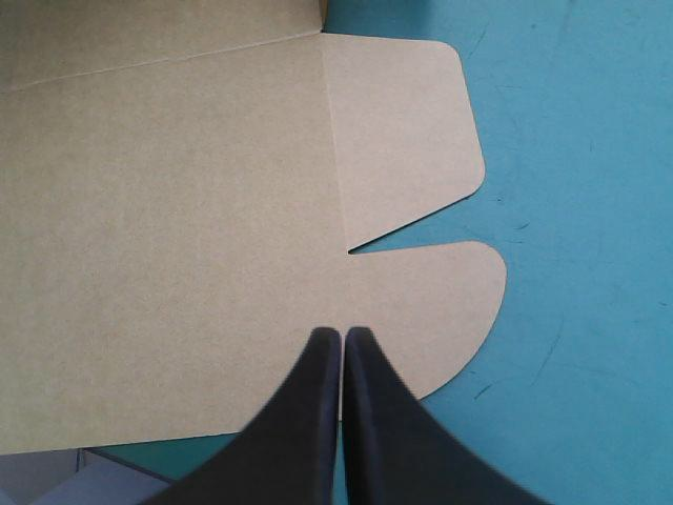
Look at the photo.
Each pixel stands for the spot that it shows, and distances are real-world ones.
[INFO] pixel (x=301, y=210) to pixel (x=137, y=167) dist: 127 millimetres.
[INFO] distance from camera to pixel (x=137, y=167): 377 millimetres.
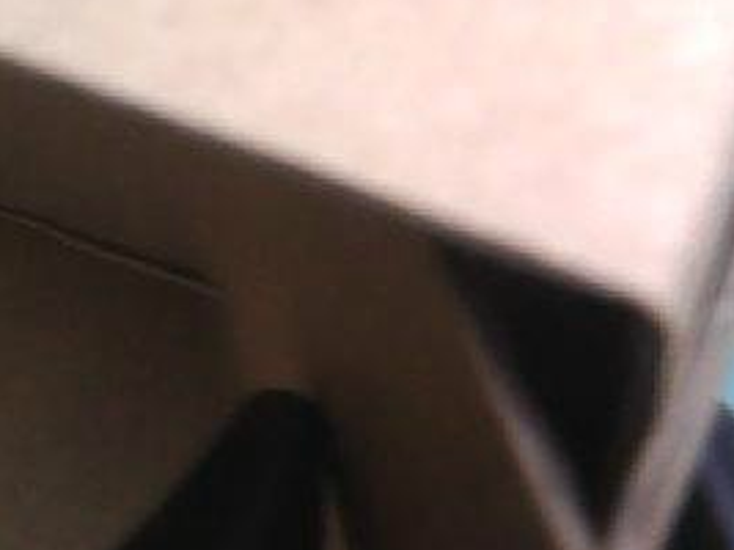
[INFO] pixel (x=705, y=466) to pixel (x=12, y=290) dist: 195 millimetres.
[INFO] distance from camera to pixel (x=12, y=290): 276 millimetres.
